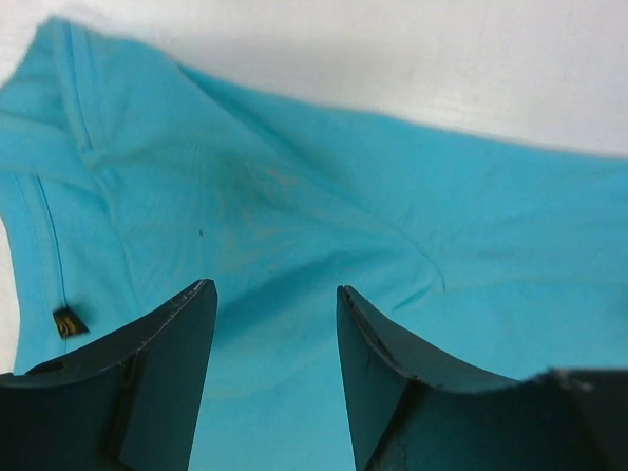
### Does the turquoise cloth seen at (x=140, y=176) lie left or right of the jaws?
From what I can see, left.

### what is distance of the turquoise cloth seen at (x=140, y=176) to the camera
I'd say 19.6 centimeters.

